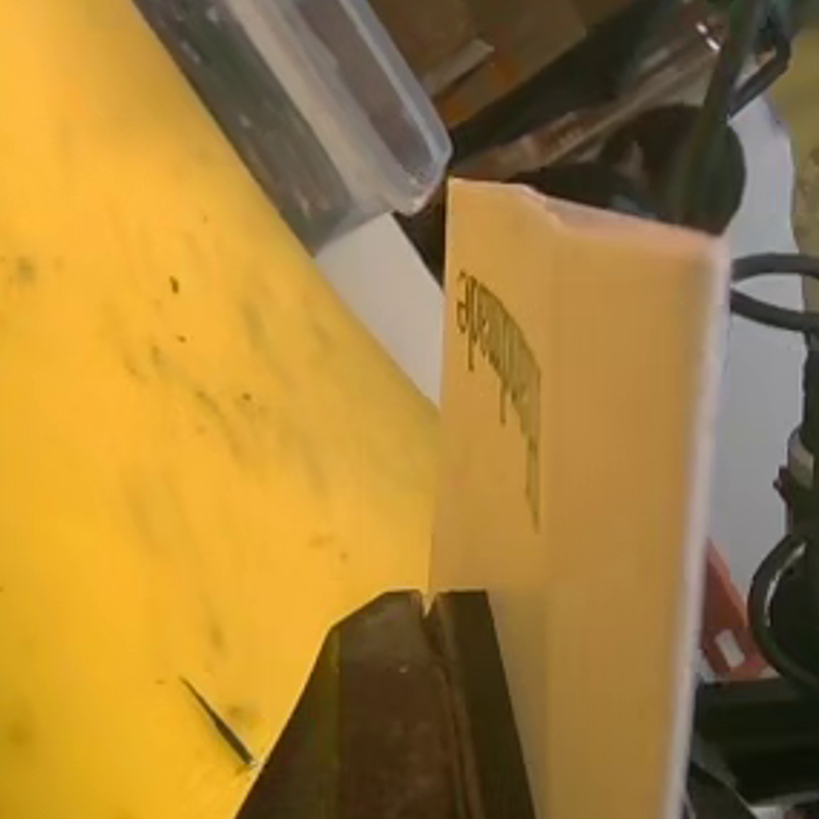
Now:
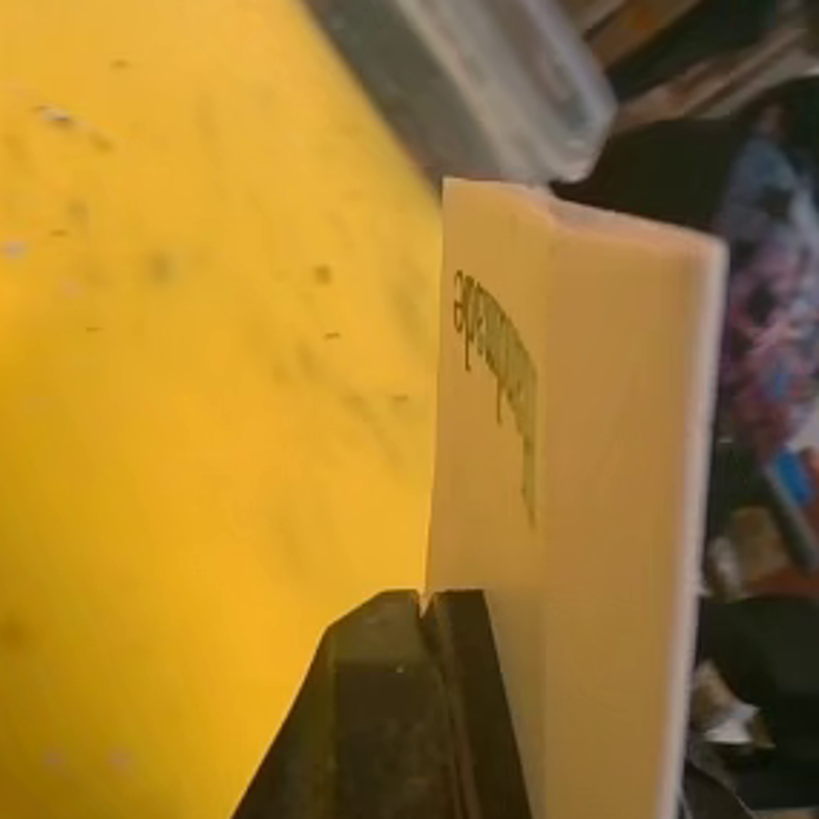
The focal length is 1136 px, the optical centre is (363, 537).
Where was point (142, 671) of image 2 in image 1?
[4, 605]
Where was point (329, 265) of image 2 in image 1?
[180, 277]
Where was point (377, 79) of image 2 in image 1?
[233, 115]
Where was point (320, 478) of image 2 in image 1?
[169, 461]
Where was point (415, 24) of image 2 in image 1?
[268, 67]
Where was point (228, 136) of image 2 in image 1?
[89, 159]
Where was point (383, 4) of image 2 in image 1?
[239, 47]
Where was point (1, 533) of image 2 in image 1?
out of view
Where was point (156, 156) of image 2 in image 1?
[22, 173]
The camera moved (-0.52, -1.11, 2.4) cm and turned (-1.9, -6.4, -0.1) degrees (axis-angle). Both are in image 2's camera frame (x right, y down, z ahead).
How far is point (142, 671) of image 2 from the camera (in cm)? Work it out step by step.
Match in image 1: (4, 605)
Lens distortion: small
Corrected for the turn = (4, 605) rotated by (1.9, 6.4, 0.1) degrees = (140, 565)
Shift in y = 565 - 671 = -106 px
Pixels from centre = 565 - 537 = 28 px
Depth = (focal length · move down - pixels from centre · move ahead) / shift = (1136 · (-1.11) - 28 · 2.4) / (-106) = (-1260.96 - 67.2) / (-106) = -1328.16 / (-106) = 12.5 cm
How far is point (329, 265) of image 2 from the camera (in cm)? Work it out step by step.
Match in image 1: (180, 277)
Lens distortion: small
Corrected for the turn = (180, 277) rotated by (1.9, 6.4, 0.1) degrees = (308, 240)
Shift in y = 240 - 265 = -25 px
Pixels from centre = 240 - 537 = -297 px
Depth = (focal length · move down - pixels from centre · move ahead) / shift = (1136 · (-1.11) - (-297) · 2.4) / (-25) = (-1260.96 - (-712.8)) / (-25) = -548.16 / (-25) = 21.9 cm
